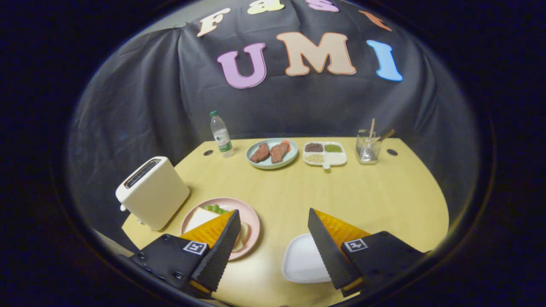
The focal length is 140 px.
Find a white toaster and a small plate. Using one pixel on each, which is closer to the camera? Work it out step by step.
White toaster: pixel (158, 186), depth ≈ 27.2 cm
Small plate: pixel (266, 165), depth ≈ 47.0 cm
Comparison: 27.2 < 47.0
Closer: white toaster
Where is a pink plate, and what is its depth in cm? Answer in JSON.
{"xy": [230, 204], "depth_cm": 33.6}
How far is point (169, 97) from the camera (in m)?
0.61
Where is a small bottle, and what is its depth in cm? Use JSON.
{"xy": [220, 134], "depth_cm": 54.1}
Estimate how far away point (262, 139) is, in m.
0.72
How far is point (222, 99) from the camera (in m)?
0.68
